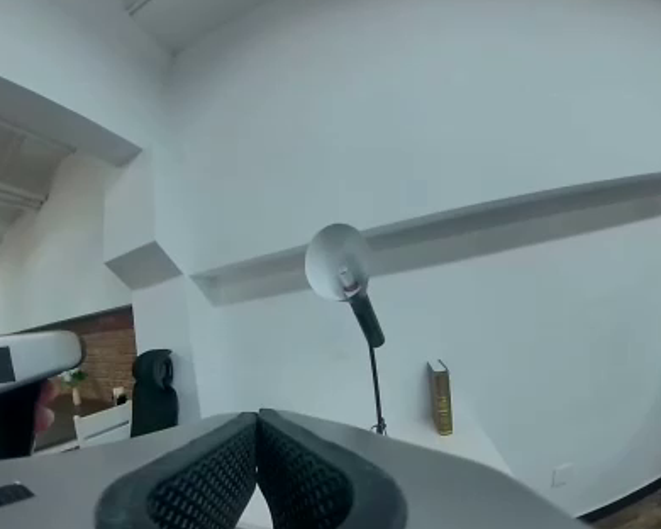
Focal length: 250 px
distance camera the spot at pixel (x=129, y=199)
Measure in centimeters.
96 centimeters
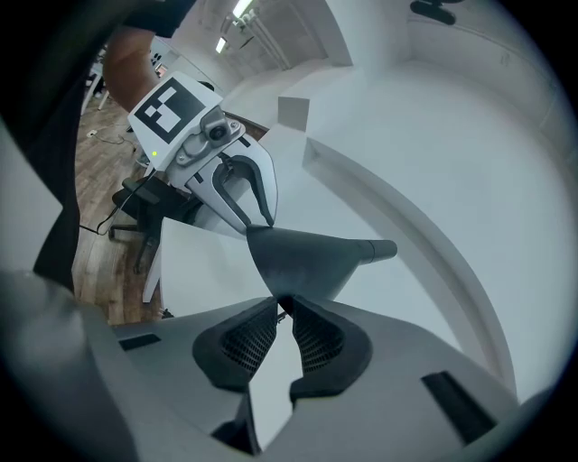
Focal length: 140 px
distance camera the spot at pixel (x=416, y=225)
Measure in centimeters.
48 centimeters
